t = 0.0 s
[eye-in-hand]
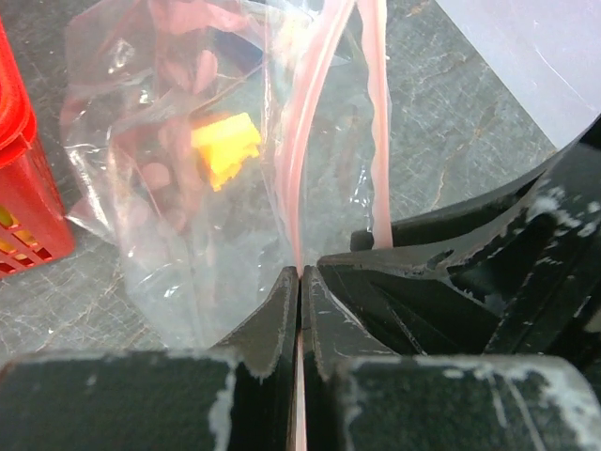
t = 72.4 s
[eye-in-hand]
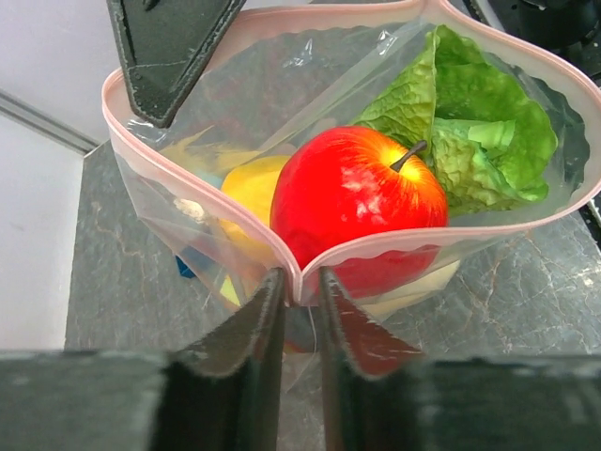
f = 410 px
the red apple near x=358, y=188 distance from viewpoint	16 cm
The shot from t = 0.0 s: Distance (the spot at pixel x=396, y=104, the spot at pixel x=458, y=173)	12 cm
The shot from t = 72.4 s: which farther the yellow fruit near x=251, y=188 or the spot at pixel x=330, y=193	the yellow fruit near x=251, y=188
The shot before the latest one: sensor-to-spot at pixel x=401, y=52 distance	56 cm
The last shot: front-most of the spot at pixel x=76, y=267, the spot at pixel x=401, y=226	the spot at pixel x=401, y=226
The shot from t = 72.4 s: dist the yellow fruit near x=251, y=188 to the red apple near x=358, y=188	6 cm
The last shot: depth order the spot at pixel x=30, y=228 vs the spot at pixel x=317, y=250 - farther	the spot at pixel x=30, y=228
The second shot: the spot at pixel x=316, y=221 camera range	16 cm
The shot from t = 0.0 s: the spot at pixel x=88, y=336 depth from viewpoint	35 cm
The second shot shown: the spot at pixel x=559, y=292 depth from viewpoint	32 cm
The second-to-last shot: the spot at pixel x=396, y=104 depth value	52 cm
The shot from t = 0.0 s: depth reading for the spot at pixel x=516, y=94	58 cm
